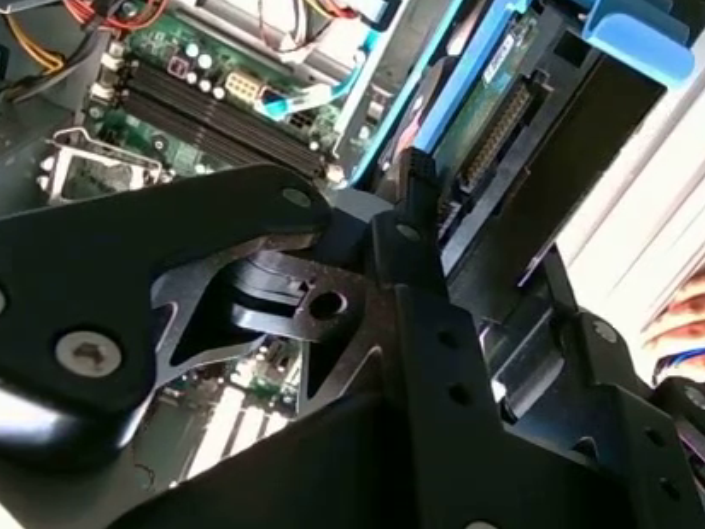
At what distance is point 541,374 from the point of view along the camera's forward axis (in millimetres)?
126

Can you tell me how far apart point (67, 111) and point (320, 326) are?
1.340ft

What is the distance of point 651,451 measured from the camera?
0.088 m

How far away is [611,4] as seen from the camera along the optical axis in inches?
4.58

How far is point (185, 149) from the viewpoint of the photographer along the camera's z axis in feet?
1.506

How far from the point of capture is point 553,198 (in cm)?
13.4

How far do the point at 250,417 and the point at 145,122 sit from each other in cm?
23.3

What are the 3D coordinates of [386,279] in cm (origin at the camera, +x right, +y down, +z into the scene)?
(0.6, 0.2, 10.5)

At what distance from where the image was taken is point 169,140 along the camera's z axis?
0.457m

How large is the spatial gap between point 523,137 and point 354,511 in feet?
0.278

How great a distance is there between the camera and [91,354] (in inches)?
2.90

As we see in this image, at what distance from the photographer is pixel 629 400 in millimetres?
98

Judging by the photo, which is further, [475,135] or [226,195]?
[475,135]

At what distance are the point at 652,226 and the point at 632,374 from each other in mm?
383

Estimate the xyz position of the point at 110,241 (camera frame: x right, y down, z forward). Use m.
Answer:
(-0.030, -0.003, 0.087)

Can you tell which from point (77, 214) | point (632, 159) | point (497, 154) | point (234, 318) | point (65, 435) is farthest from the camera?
point (632, 159)

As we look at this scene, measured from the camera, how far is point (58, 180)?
455 mm

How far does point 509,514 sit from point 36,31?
1.525ft

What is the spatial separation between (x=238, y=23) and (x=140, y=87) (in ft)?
0.243

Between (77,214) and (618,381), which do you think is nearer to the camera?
(77,214)

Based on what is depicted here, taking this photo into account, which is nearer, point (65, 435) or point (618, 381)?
point (65, 435)

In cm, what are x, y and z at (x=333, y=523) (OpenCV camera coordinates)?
(-0.2, 2.6, 6.9)

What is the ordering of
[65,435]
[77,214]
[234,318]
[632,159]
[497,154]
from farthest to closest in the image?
[632,159] → [497,154] → [234,318] → [77,214] → [65,435]
